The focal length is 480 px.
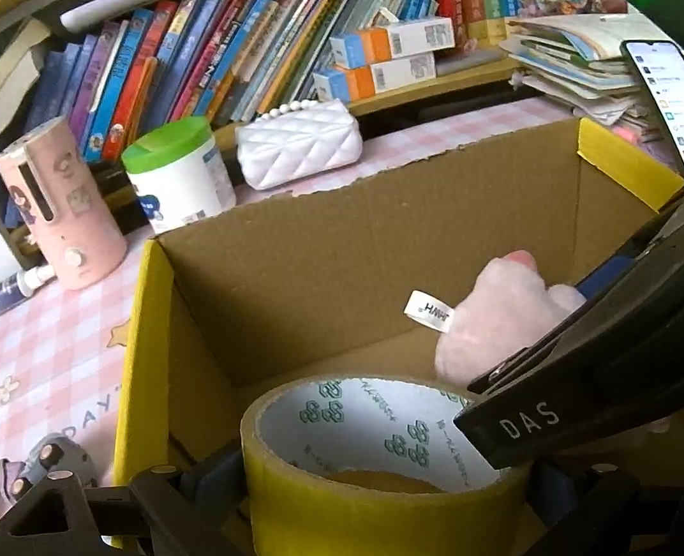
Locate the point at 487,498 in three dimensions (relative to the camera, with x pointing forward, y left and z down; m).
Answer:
(0.093, -0.031, 0.048)

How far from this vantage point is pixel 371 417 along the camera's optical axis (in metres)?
0.155

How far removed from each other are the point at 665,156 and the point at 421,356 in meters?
0.350

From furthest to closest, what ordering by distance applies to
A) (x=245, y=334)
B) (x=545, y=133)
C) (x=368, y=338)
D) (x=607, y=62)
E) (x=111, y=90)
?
(x=111, y=90) > (x=607, y=62) > (x=368, y=338) > (x=245, y=334) > (x=545, y=133)

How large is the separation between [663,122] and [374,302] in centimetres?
32.1

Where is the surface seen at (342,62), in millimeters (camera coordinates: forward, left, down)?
(535, 4, -260)

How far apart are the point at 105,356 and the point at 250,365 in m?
0.155

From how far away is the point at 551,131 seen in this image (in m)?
0.228

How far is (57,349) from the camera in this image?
14.56 inches

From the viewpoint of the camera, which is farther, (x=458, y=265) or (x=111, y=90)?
(x=111, y=90)

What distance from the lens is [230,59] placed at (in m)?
0.525

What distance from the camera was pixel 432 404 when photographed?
14.6cm

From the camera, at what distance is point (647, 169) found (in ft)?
0.609

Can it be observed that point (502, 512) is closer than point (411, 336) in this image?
Yes

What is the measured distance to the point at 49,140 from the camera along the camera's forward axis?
363mm

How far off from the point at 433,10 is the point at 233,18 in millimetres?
263

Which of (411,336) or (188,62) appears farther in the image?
(188,62)

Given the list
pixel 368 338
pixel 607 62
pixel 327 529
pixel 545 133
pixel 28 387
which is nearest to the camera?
pixel 327 529

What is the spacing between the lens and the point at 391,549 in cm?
9.0

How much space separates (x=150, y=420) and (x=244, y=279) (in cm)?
10.6

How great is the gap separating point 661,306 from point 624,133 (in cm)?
47.6

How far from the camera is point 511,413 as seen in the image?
0.094 m

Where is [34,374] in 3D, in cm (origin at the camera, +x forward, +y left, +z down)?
(35.2, 27.3, 7.6)
